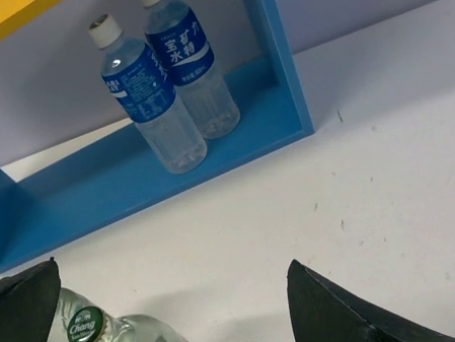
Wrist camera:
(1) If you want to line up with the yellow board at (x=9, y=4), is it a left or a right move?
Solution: Left, as far as I can tell.
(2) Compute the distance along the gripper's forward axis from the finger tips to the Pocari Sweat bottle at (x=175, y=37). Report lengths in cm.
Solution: 35.2 cm along the approach axis.
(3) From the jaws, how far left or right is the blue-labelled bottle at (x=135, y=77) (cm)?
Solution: 5.1 cm left, approximately.
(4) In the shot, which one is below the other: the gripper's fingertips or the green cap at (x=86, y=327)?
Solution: The green cap at (x=86, y=327) appears below the gripper's fingertips in the shot.
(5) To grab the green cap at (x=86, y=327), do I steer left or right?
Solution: I'd say left.
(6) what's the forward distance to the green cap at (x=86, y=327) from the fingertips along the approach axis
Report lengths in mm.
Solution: Something like 25 mm.
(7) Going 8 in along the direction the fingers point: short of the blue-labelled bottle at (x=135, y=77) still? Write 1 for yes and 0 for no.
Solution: 1
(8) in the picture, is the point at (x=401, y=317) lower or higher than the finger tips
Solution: In the picture, the point at (x=401, y=317) appears lower than the finger tips.
